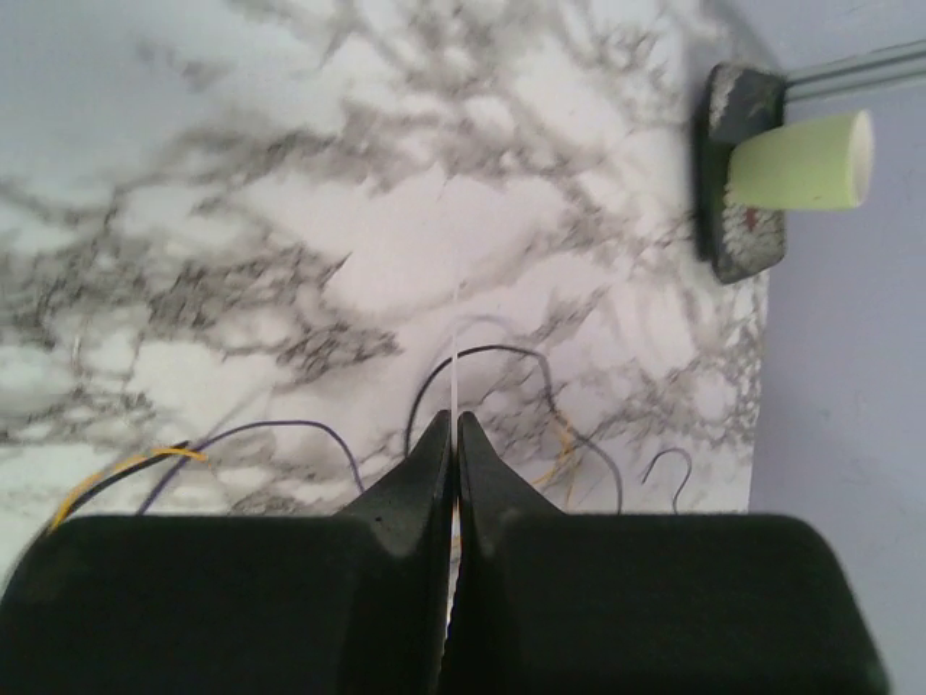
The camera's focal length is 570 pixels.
**How wide is the pale green cup, for grasping purposes?
A. 3.8 cm
B. 7.6 cm**
B

**Which is nearer to the camera, would you say: the pale green cup or the dark flower-patterned tray?
A. the dark flower-patterned tray
B. the pale green cup**
B

**If I drew a straight line from the pale green cup seen at [812, 165] to the dark flower-patterned tray seen at [741, 238], how long would it be?
A. 19.9 cm
B. 10.7 cm**
B

